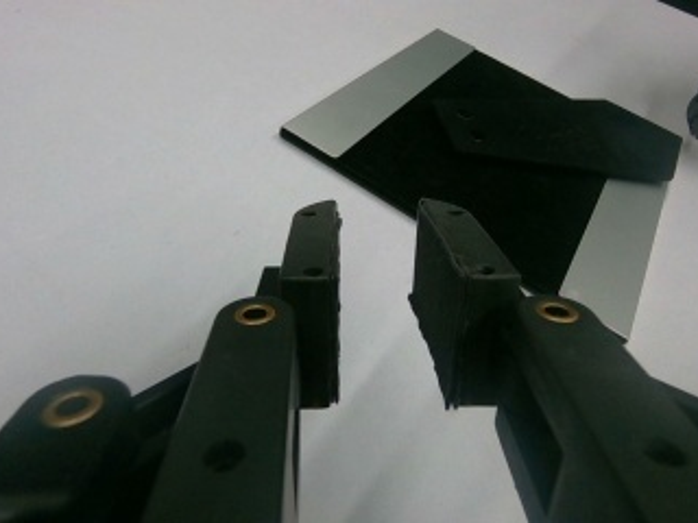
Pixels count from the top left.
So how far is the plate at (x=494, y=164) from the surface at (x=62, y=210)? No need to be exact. about 18 centimetres
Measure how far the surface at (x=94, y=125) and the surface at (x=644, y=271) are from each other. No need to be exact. about 23 centimetres
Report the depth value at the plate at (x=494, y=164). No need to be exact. about 22 centimetres
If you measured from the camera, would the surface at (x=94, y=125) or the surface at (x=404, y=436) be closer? the surface at (x=404, y=436)
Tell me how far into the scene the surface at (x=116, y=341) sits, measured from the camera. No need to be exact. about 13 centimetres
